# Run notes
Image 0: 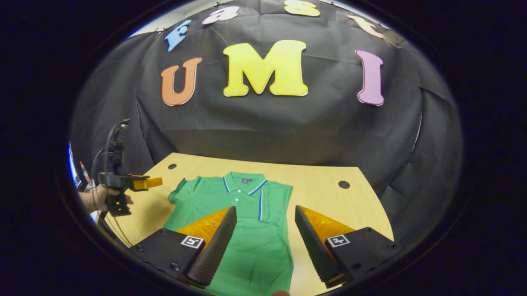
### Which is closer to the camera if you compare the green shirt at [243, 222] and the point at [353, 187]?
the green shirt at [243, 222]

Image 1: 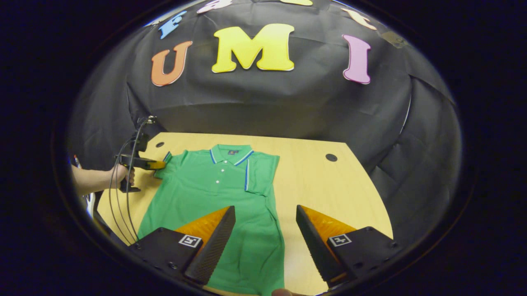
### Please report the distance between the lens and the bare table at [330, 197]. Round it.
33 cm

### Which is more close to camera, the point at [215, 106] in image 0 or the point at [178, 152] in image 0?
the point at [215, 106] in image 0

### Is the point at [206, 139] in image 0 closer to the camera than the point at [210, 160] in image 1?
nope

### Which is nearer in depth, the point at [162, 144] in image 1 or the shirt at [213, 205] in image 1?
the shirt at [213, 205] in image 1

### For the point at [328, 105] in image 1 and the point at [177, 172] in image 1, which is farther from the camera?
the point at [328, 105] in image 1

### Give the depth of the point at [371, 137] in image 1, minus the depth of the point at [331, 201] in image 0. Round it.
16 cm

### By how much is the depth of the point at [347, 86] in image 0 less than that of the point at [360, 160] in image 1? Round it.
29 cm

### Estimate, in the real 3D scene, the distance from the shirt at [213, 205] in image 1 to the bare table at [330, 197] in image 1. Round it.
33 cm

